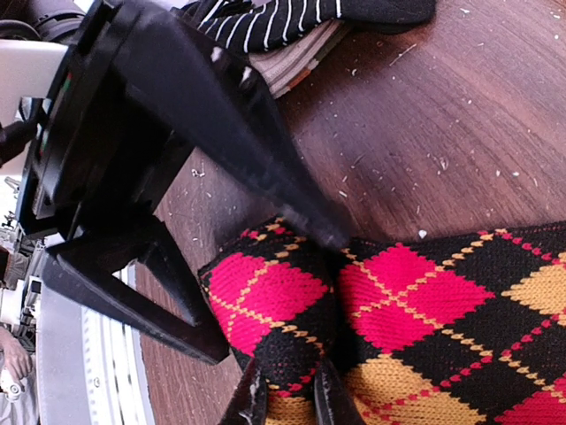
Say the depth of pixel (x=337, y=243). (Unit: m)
0.079 m
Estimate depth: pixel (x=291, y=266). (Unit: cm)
8.6 cm
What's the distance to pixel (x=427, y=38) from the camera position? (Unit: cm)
12.0 cm
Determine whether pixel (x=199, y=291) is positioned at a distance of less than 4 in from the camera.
no
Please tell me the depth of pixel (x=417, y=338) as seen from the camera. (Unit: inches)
3.1 in
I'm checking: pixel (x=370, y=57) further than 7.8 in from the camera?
no
